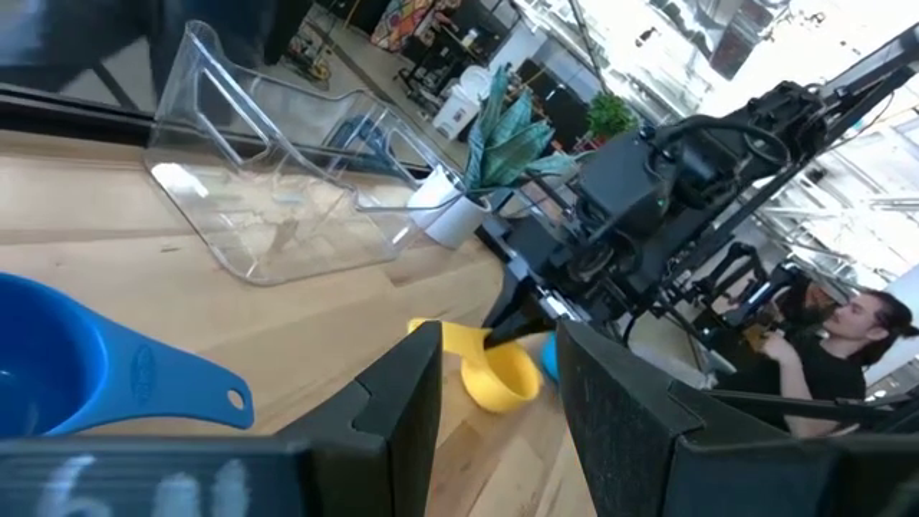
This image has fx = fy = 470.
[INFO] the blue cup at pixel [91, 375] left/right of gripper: left
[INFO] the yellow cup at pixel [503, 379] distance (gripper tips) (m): 0.339
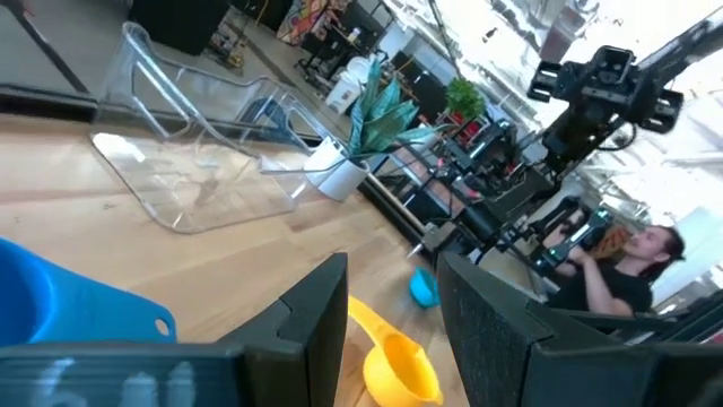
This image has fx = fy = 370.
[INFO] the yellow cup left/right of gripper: right
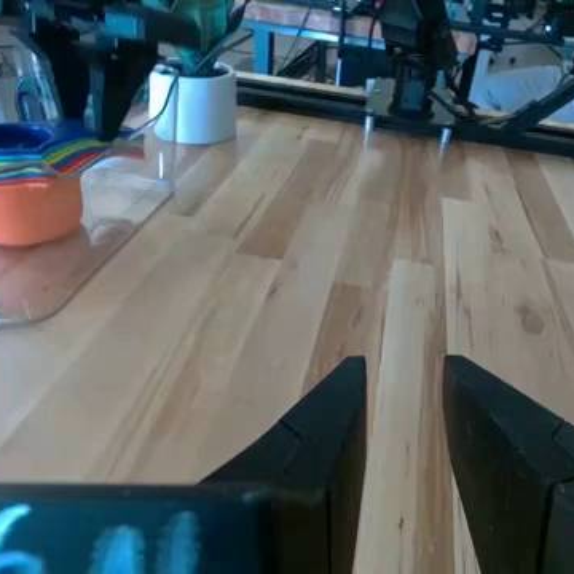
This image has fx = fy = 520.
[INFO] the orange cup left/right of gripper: left
